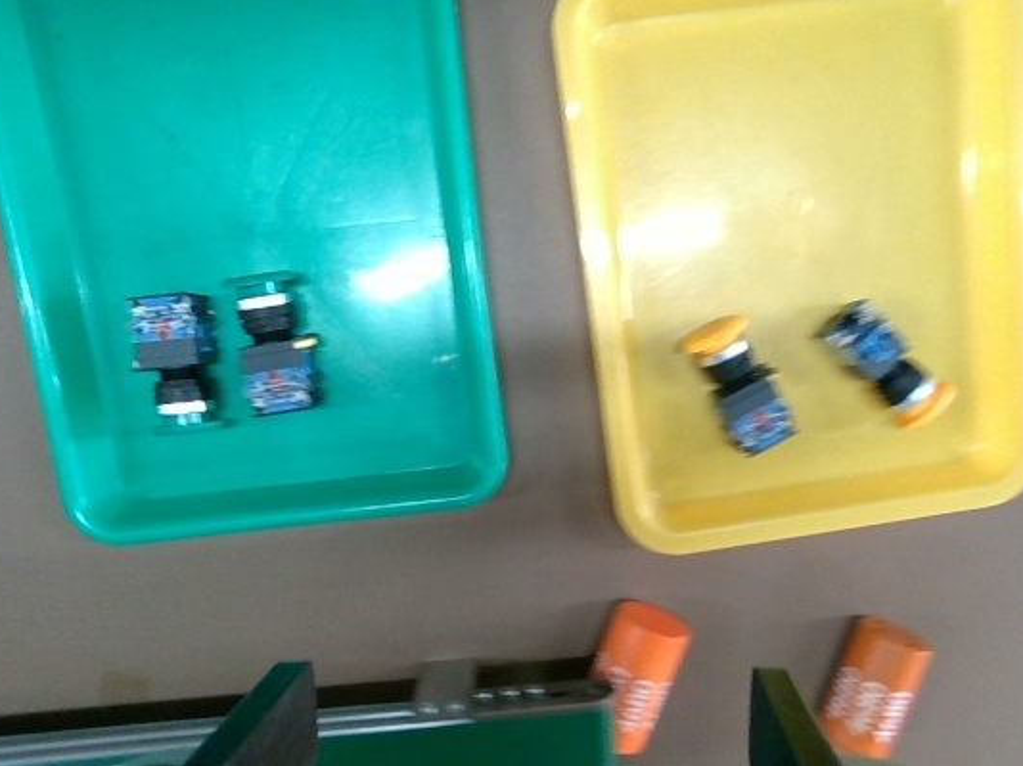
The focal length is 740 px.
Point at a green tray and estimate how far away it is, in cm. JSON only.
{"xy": [204, 121], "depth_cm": 41.4}
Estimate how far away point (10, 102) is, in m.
0.396
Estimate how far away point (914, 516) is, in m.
0.454
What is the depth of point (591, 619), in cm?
47.7
